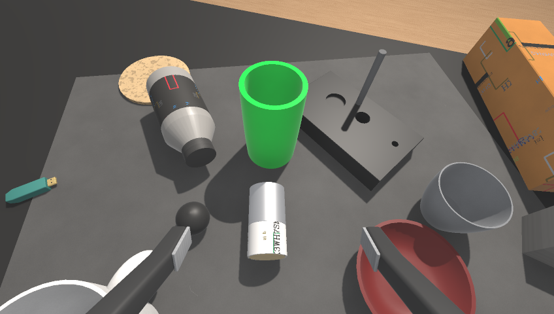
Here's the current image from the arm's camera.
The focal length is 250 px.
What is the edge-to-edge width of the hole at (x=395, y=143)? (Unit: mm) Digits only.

7

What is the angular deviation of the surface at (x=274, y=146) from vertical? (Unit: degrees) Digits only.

1

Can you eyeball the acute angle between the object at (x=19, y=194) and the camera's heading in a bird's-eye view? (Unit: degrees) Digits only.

55

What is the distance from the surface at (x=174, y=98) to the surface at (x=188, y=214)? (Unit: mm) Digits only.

114

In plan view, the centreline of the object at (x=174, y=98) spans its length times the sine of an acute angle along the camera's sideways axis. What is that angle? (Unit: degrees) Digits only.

32

